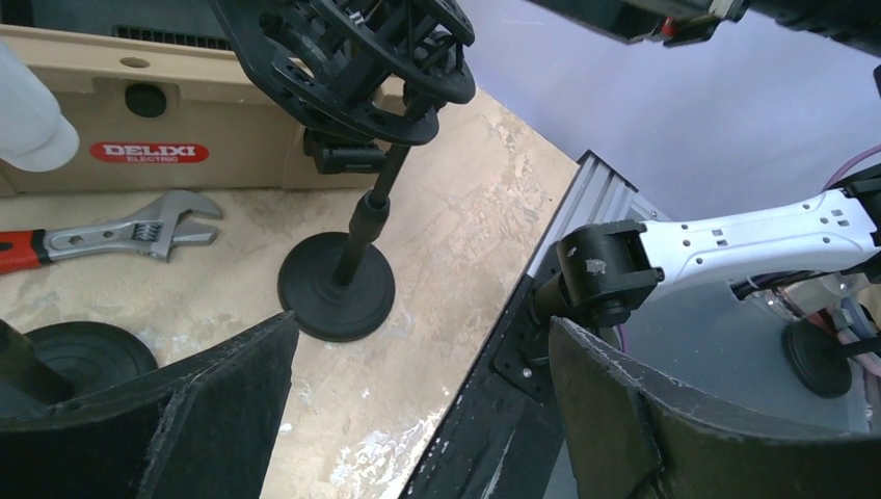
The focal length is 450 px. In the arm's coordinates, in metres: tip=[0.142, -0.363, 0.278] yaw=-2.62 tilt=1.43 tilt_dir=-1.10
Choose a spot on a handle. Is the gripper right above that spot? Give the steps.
Handle: pixel (23, 250)
Where the gripper would land: (316, 451)
Offset right in the picture ~ -0.237 m
Offset up in the picture ~ 0.120 m
Picture right, in the arm's axes = (cos(yaw), sin(yaw)) = (cos(-2.62), sin(-2.62)) = (-0.867, -0.498)
Picture up, in the arm's axes = (-sin(yaw), cos(yaw)) = (0.498, -0.867)
Move = offset right * picture right + offset up * picture up = -0.237 * (-0.867, -0.498) + 0.120 * (0.498, -0.867) = (0.265, 0.014) m
Target = tip + move = (0.142, -0.363) + (0.265, 0.014) = (0.407, -0.349) m
Length of the move = sqrt(0.265**2 + 0.014**2) = 0.265 m
Lined up (within 0.02 m)? 0.265 >= 0.02, so no
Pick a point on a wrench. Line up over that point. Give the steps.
Wrench: pixel (154, 229)
Where the gripper would land: (316, 451)
Offset right in the picture ~ -0.163 m
Offset up in the picture ~ 0.160 m
Picture right, in the arm's axes = (cos(yaw), sin(yaw)) = (cos(-2.62), sin(-2.62)) = (-0.867, -0.498)
Picture up, in the arm's axes = (-sin(yaw), cos(yaw)) = (0.498, -0.867)
Move = offset right * picture right + offset up * picture up = -0.163 * (-0.867, -0.498) + 0.160 * (0.498, -0.867) = (0.221, -0.058) m
Target = tip + move = (0.142, -0.363) + (0.221, -0.058) = (0.363, -0.421) m
Length of the move = sqrt(0.221**2 + (-0.058)**2) = 0.228 m
Already lined up (within 0.02 m)? 0.228 >= 0.02, so no
